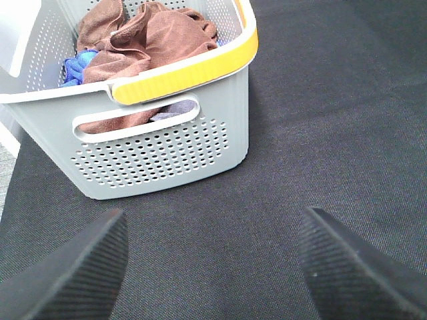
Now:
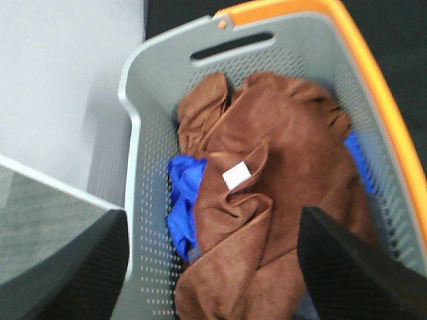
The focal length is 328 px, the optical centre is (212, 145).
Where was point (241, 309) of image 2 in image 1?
hidden
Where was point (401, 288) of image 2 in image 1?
on the gripper
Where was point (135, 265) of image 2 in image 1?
[21, 78]
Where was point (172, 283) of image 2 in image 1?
hidden
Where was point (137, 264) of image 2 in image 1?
[24, 81]
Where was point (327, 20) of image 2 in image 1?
out of view
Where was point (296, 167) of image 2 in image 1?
[175, 50]
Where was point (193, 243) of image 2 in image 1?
hidden
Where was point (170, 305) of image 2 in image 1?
hidden
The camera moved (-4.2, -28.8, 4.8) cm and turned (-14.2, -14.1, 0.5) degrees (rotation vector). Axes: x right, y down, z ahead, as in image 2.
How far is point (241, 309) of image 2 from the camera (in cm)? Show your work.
Match in image 1: hidden, so can't triangulate
Depth: about 31.7 cm
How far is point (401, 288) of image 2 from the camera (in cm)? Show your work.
Match in image 1: it moves with the camera, so can't triangulate
Depth: about 7.0 cm
